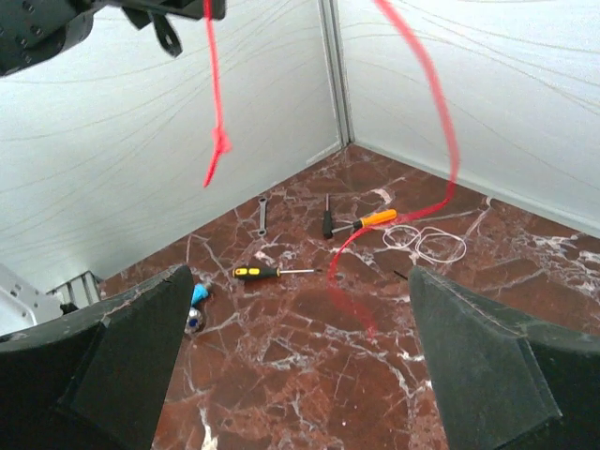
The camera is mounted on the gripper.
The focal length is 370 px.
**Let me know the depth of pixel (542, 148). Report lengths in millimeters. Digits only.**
616

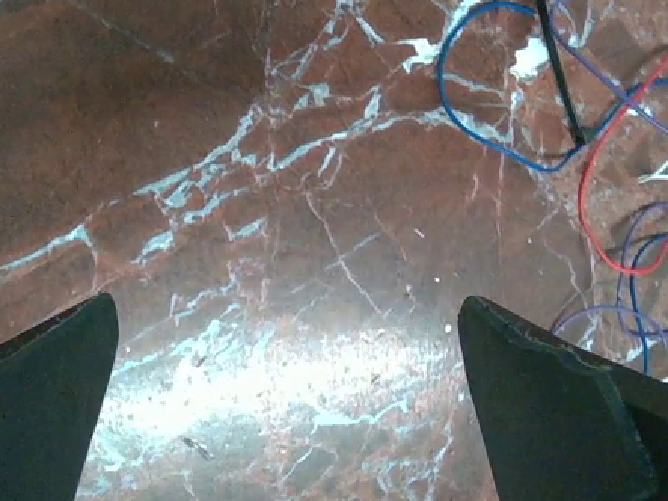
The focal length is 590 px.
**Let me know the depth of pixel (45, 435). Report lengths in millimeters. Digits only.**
102

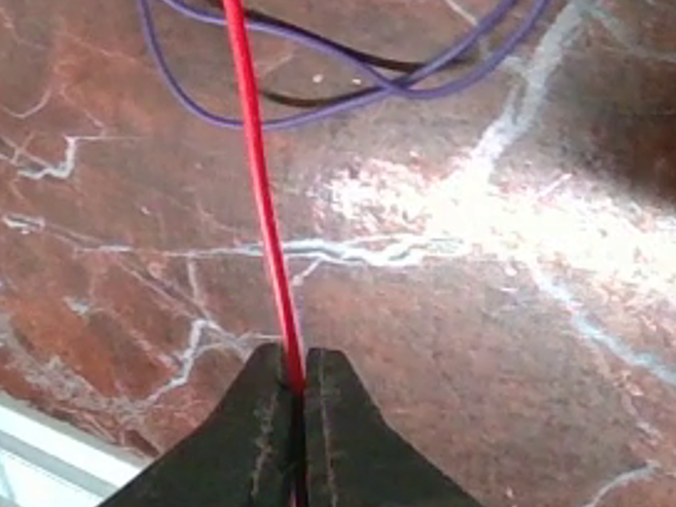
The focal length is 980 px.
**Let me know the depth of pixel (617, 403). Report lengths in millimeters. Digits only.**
189

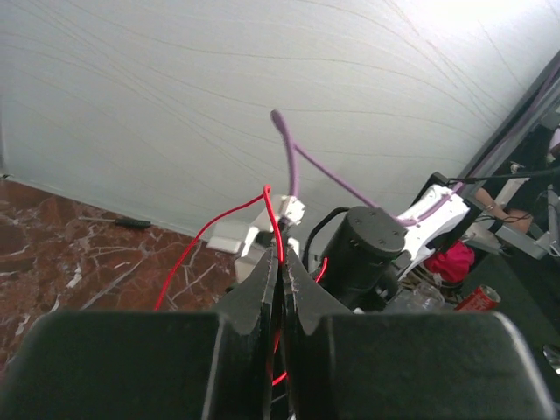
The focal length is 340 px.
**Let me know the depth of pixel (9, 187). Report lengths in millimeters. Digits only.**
714

